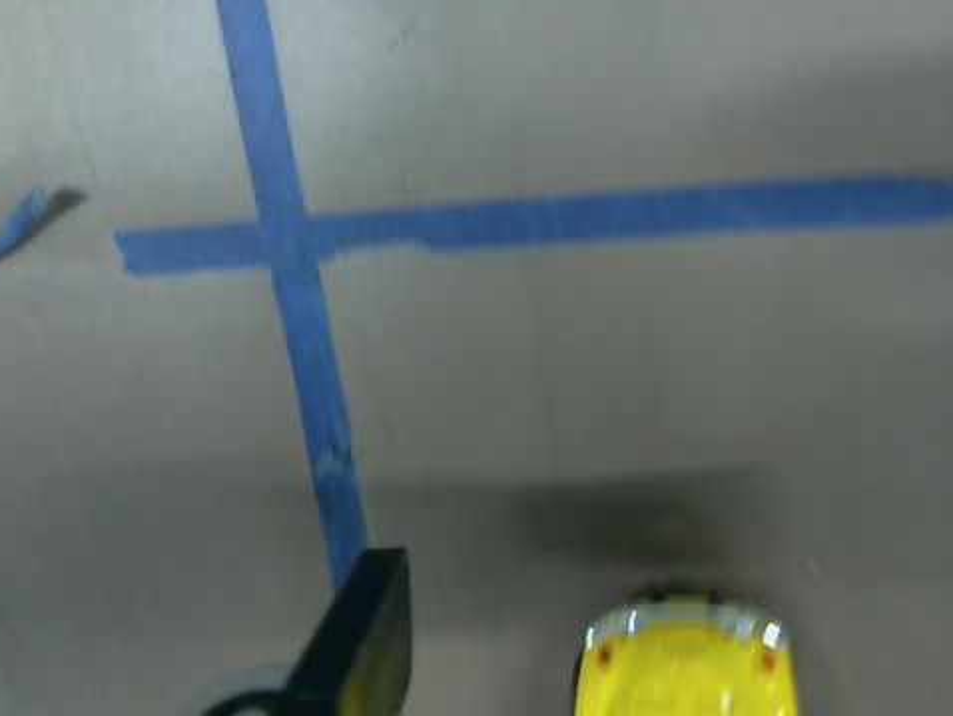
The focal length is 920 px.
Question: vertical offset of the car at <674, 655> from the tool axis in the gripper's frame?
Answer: down by 27 mm

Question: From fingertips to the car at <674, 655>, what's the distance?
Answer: 33 mm

